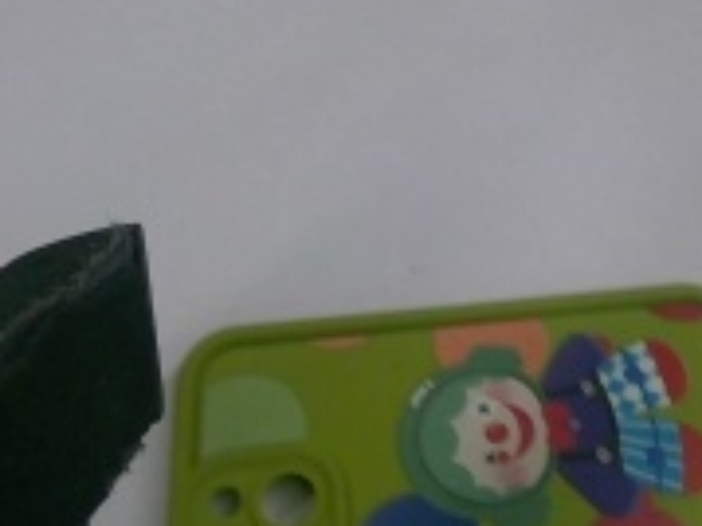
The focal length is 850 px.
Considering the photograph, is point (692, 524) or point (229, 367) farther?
point (229, 367)

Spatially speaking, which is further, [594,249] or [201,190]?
[201,190]

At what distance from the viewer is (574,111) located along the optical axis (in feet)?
0.93

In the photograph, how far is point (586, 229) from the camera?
0.842 feet

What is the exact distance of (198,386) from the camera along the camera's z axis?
22.2 centimetres

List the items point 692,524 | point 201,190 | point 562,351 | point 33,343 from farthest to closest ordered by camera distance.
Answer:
point 201,190 → point 562,351 → point 692,524 → point 33,343

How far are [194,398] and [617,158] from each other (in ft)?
0.50

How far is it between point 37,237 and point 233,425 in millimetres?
93

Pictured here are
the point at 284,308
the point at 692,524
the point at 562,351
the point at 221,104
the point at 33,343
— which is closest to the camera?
the point at 33,343

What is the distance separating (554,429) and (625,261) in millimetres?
66

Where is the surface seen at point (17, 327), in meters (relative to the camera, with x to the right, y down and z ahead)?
(-0.025, 0.005, 0.072)

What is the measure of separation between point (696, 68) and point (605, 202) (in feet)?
0.25

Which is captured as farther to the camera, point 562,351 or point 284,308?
point 284,308

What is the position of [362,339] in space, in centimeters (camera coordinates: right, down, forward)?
(0.4, 2.0, 22.7)

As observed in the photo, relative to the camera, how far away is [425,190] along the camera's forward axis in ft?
0.88

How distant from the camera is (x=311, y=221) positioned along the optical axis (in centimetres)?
26.4

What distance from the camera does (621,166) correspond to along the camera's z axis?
0.27 metres

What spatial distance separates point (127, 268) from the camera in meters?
0.08

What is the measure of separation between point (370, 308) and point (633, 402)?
78mm

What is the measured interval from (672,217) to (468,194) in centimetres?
6.5

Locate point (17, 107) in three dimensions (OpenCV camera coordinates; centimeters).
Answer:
(-10.8, -5.2, 29.7)

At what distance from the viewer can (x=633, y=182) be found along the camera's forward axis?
10.48 inches

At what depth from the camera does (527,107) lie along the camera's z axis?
0.939 ft
